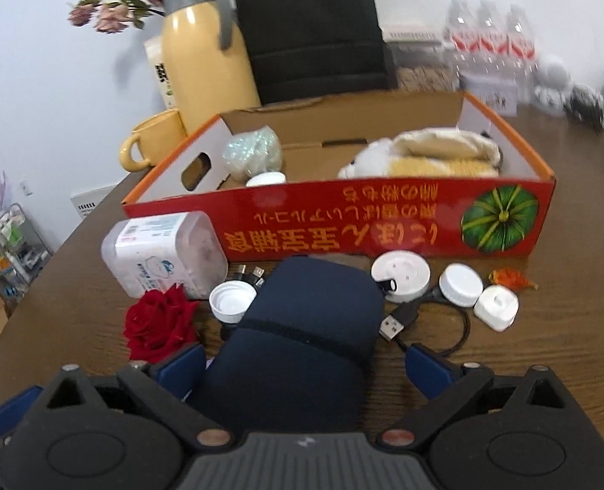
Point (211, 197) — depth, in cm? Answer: 20.7 centimeters
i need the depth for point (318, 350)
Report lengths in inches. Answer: 5.2 inches
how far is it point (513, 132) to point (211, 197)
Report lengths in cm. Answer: 24.8 centimeters
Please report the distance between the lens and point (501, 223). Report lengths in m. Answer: 0.182 meters
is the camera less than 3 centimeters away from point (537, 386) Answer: no
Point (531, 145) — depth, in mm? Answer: 346 millimeters
